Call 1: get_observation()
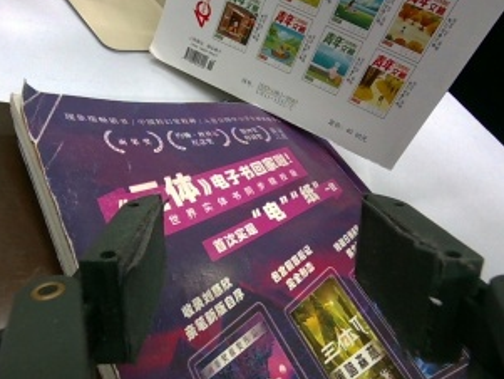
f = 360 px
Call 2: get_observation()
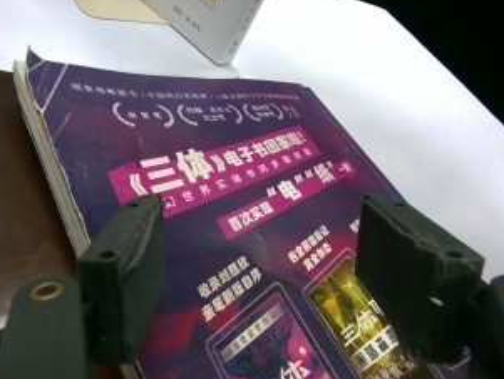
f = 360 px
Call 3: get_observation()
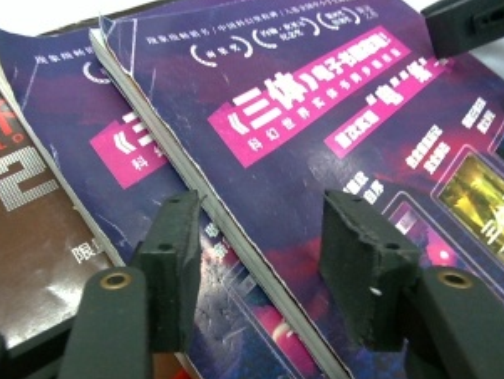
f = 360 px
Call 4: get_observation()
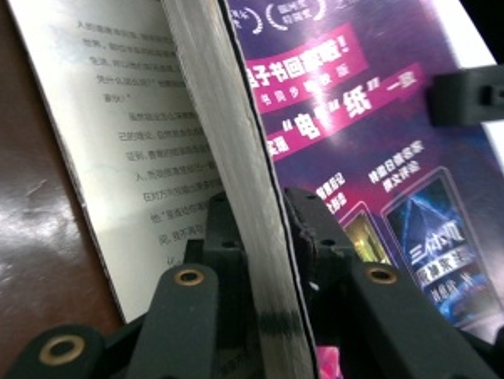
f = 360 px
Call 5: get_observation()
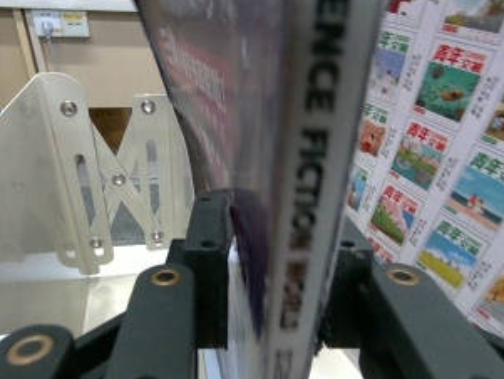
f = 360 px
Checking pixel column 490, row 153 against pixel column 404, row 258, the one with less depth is pixel column 490, row 153.
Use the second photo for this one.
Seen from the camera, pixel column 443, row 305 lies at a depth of 7.3 centimetres.
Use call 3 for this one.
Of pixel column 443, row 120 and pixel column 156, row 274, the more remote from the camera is pixel column 443, row 120.
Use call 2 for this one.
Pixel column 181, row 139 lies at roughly 16.4 centimetres from the camera.
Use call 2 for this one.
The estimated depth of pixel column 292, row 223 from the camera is 16.8 centimetres.
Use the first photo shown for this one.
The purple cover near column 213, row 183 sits 17.8 centimetres from the camera.
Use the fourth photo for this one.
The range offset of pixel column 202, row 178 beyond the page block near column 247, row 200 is 3.0 centimetres.
